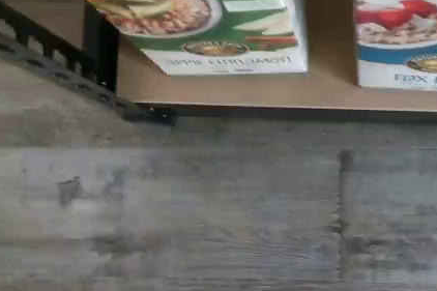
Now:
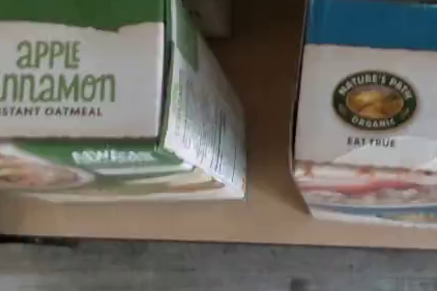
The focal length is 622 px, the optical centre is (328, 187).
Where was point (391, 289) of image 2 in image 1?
[419, 158]
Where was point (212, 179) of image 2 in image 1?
[292, 31]
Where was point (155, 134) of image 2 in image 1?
out of view
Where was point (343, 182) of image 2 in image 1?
[386, 7]
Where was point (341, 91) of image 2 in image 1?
out of view
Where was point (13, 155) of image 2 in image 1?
out of view
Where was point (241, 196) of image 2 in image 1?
[304, 70]
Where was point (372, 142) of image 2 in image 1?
out of view
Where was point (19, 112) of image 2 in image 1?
out of view
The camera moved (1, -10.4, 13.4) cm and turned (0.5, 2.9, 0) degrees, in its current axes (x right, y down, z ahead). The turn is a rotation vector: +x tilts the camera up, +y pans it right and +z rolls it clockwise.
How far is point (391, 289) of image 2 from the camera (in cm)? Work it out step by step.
Match in image 1: (419, 158)
Lens distortion: small
Without the rotation = (419, 158) rotated by (-0.5, -2.9, 0) degrees = (387, 164)
Disparity in y = 164 - 289 = -125 px
Pixels from centre = 164 - 187 = -23 px
Depth = (focal length · move down - pixels from centre · move ahead) / disparity = (622 · (-10.4) - (-23) · 13.4) / (-125) = (-6468.8 - (-308.2)) / (-125) = -6160.6 / (-125) = 49.3 cm
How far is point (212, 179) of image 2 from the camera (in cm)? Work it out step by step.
Match in image 1: (292, 31)
Lens distortion: small
Without the rotation = (292, 31) rotated by (-0.5, -2.9, 0) degrees = (260, 36)
Disparity in y = 36 - 179 = -143 px
Pixels from centre = 36 - 187 = -151 px
Depth = (focal length · move down - pixels from centre · move ahead) / disparity = (622 · (-10.4) - (-151) · 13.4) / (-143) = (-6468.8 - (-2023.4)) / (-143) = -4445.4 / (-143) = 31.1 cm
